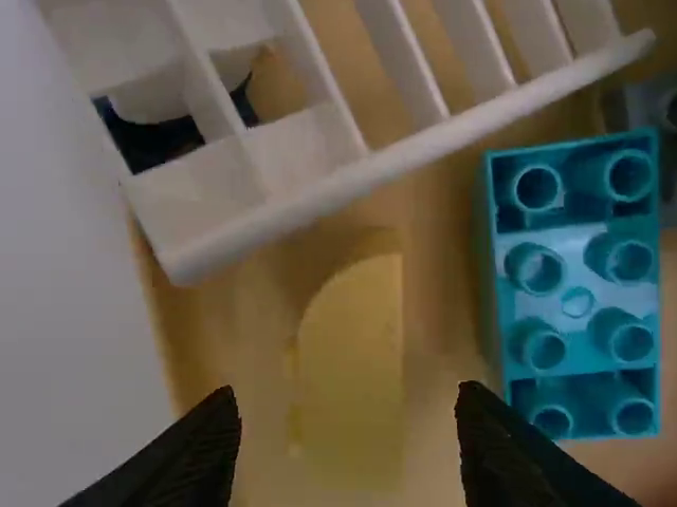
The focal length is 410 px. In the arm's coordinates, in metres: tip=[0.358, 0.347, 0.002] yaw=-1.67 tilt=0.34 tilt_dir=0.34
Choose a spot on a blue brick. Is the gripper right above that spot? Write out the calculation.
Blue brick: pixel (567, 210)
Where the gripper would land: (360, 369)
Error right in the picture ≈ 0.046 m
Error up in the picture ≈ 0.045 m
Picture right, in the arm's axes = (cos(yaw), sin(yaw)) = (cos(-1.67), sin(-1.67)) = (-0.099, -0.995)
Picture up, in the arm's axes = (-sin(yaw), cos(yaw)) = (0.995, -0.099)
Move = error right × picture right + error up × picture up = 0.046 × (-0.099, -0.995) + 0.045 × (0.995, -0.099) = (0.040, -0.050) m
Target = tip + move = (0.358, 0.347) + (0.040, -0.050) = (0.398, 0.297) m
Distance to move = √(0.040² + (-0.050)²) = 0.064 m
Lined up (within 0.02 m)? 0.064 ≥ 0.02, so no
